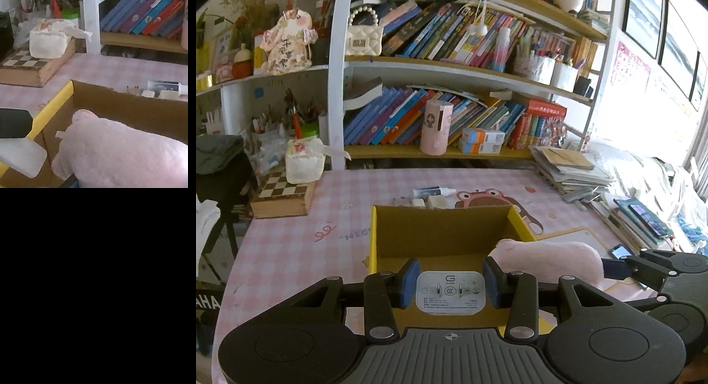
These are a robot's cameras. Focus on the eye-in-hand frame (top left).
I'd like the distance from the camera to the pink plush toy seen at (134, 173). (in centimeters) 11.3 cm
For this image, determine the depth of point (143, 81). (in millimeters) 637 mm
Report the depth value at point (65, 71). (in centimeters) 70.7 cm
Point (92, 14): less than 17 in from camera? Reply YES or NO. NO
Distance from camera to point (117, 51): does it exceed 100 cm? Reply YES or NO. NO
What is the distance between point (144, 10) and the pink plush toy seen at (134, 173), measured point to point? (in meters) 0.722 m
